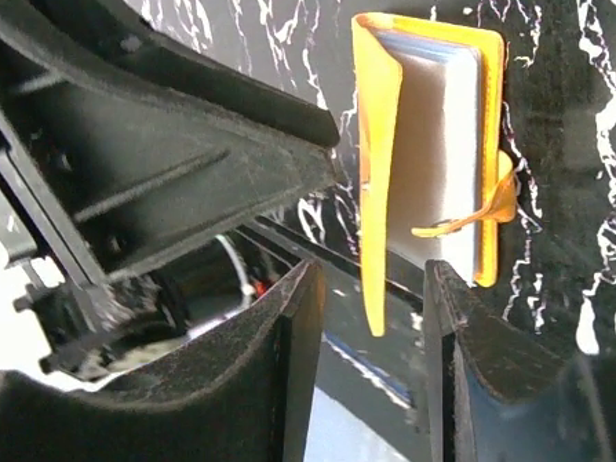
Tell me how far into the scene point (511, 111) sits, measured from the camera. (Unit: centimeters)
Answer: 20.2 centimeters
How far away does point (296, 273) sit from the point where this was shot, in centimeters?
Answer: 13.4 centimeters
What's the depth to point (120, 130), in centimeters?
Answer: 19.1 centimeters
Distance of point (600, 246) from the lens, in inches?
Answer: 7.4 inches
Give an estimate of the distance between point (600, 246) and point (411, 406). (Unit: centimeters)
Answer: 18.7 centimeters
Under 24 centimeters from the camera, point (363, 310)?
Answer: No
